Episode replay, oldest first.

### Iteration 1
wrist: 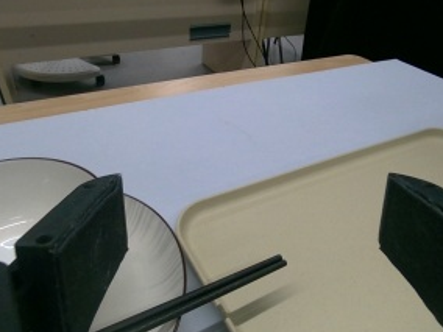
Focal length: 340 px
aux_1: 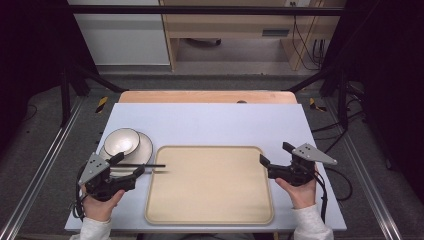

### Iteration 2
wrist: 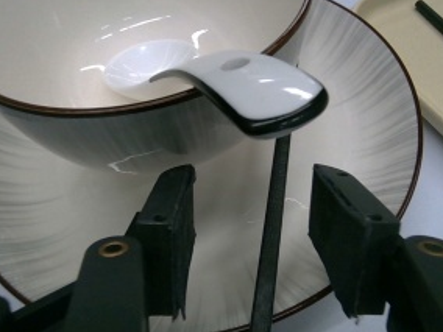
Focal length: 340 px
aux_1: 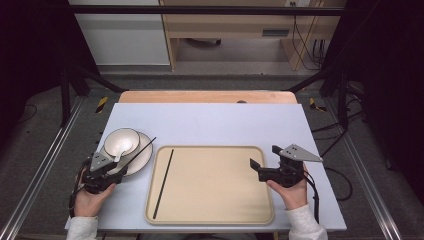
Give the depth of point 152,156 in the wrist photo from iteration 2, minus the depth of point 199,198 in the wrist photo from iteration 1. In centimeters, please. -19 centimetres
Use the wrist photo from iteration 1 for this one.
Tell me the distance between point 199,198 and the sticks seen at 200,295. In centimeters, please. 11 centimetres
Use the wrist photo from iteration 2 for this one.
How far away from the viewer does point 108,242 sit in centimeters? 7 centimetres
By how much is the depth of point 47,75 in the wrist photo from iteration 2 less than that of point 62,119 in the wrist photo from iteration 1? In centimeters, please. 27 centimetres
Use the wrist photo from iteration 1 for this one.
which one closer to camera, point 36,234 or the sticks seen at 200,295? point 36,234
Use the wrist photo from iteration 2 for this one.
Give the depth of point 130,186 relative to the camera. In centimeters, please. 15 centimetres
